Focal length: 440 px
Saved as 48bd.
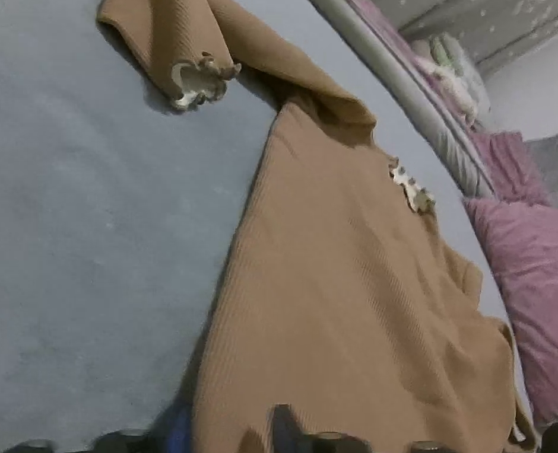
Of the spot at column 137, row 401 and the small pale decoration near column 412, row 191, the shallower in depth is the spot at column 137, row 401.
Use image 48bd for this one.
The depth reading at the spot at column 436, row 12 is 223.0 centimetres.
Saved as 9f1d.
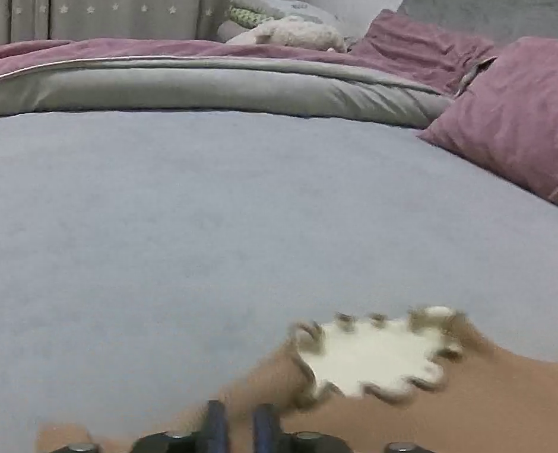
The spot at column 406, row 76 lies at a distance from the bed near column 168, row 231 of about 84.4 centimetres.
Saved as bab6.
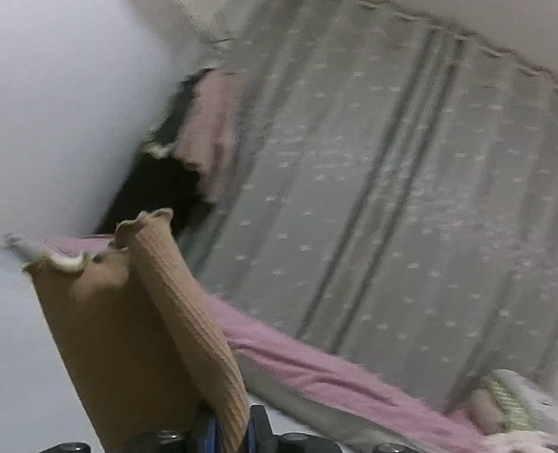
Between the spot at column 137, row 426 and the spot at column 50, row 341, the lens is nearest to the spot at column 137, row 426.
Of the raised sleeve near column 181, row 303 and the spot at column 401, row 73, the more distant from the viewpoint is the spot at column 401, row 73.
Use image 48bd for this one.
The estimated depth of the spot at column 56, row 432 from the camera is 10.9 centimetres.
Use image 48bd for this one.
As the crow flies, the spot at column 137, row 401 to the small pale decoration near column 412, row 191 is 50.5 centimetres.
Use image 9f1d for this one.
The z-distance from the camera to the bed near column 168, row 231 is 29.4 centimetres.
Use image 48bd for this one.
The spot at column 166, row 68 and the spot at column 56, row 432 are 21.1 centimetres apart.
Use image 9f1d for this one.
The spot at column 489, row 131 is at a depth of 66.0 centimetres.
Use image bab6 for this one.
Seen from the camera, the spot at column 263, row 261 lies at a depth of 235.7 centimetres.
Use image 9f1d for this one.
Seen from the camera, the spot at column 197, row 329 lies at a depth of 20.4 centimetres.
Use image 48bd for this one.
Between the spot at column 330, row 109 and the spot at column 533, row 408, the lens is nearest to the spot at column 330, row 109.
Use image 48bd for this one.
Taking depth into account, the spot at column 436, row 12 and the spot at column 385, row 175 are 224.0 centimetres apart.
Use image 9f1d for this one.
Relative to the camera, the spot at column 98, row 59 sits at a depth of 65.1 centimetres.
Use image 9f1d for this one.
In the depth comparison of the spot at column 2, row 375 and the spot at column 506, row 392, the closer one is the spot at column 2, row 375.
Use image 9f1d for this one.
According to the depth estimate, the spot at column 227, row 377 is 17.8 centimetres from the camera.
